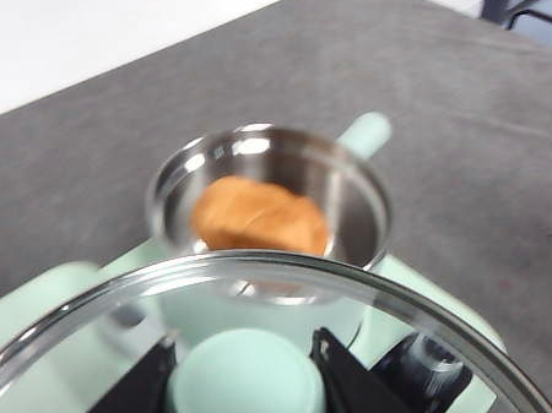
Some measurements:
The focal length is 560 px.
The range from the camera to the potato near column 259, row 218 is 34.8 cm.
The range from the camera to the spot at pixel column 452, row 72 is 77.5 cm.
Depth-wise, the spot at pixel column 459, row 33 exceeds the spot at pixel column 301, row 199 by 49.5 cm.
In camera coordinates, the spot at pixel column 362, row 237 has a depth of 37.6 cm.
